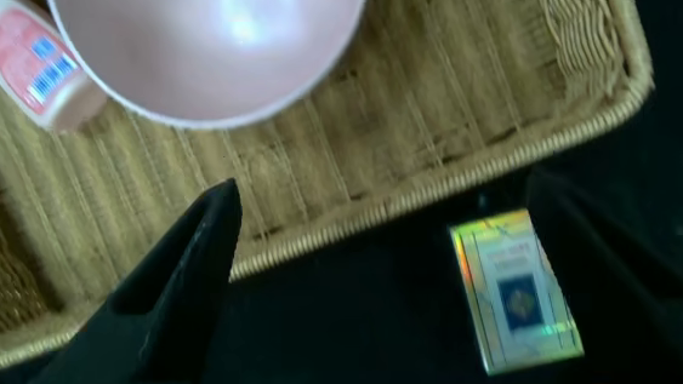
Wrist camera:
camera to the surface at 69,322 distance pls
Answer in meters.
Approximately 0.245 meters.
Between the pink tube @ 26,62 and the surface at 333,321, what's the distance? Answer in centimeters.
My estimate is 24.1 centimeters.
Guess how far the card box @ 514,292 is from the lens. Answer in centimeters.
Roughly 23.4 centimeters from the viewpoint.
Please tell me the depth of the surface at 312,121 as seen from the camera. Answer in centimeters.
About 24.9 centimeters from the camera.
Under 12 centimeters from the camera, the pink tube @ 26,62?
no
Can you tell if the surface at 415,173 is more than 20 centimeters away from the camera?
yes
